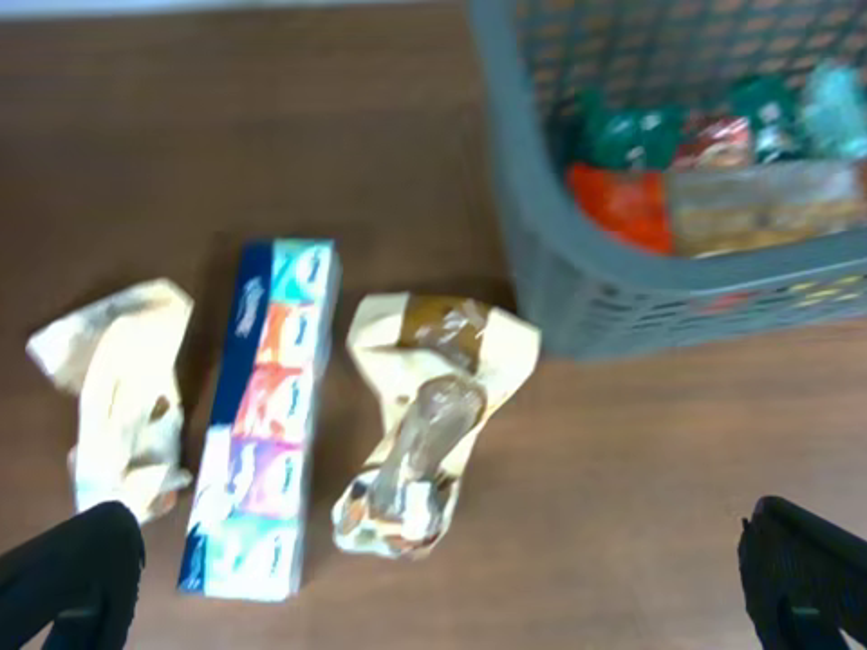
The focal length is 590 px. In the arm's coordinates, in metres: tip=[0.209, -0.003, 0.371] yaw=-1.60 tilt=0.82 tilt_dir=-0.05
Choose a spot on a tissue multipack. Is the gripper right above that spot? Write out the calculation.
Tissue multipack: at (244, 535)
Where the gripper would land: (446, 545)
Error right in the picture ≈ -0.138 m
Error up in the picture ≈ 0.005 m
Picture right, in the arm's axes = (cos(yaw), sin(yaw)) = (cos(-1.60), sin(-1.60)) = (-0.029, -1.000)
Picture up, in the arm's axes = (-sin(yaw), cos(yaw)) = (1.000, -0.029)
Move = error right * picture right + error up * picture up = -0.138 * (-0.029, -1.000) + 0.005 * (1.000, -0.029) = (0.009, 0.138) m
Goal = tip + move = (0.209, -0.003) + (0.009, 0.138) = (0.218, 0.135) m
Length of the move = sqrt(0.009^2 + 0.138^2) = 0.138 m
Lined up (within 0.02 m)? 0.138 >= 0.02, so no
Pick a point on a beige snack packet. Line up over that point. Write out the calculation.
Beige snack packet: at (445, 351)
Where the gripper would land: (446, 545)
Error right in the picture ≈ -0.003 m
Error up in the picture ≈ 0.142 m
Picture right, in the arm's axes = (cos(yaw), sin(yaw)) = (cos(-1.60), sin(-1.60)) = (-0.029, -1.000)
Picture up, in the arm's axes = (-sin(yaw), cos(yaw)) = (1.000, -0.029)
Move = error right * picture right + error up * picture up = -0.003 * (-0.029, -1.000) + 0.142 * (1.000, -0.029) = (0.142, -0.001) m
Goal = tip + move = (0.209, -0.003) + (0.142, -0.001) = (0.351, -0.004) m
Length of the move = sqrt(0.142^2 + (-0.001)^2) = 0.142 m
Already lined up (within 0.02 m)? 0.142 >= 0.02, so no
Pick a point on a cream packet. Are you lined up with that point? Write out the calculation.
Cream packet: at (103, 351)
Where the gripper would land: (446, 545)
Error right in the picture ≈ -0.258 m
Error up in the picture ≈ 0.133 m
Picture right, in the arm's axes = (cos(yaw), sin(yaw)) = (cos(-1.60), sin(-1.60)) = (-0.029, -1.000)
Picture up, in the arm's axes = (-sin(yaw), cos(yaw)) = (1.000, -0.029)
Move = error right * picture right + error up * picture up = -0.258 * (-0.029, -1.000) + 0.133 * (1.000, -0.029) = (0.140, 0.254) m
Goal = tip + move = (0.209, -0.003) + (0.140, 0.254) = (0.349, 0.251) m
Length of the move = sqrt(0.140^2 + 0.254^2) = 0.290 m
Lined up (within 0.02 m)? 0.290 >= 0.02, so no
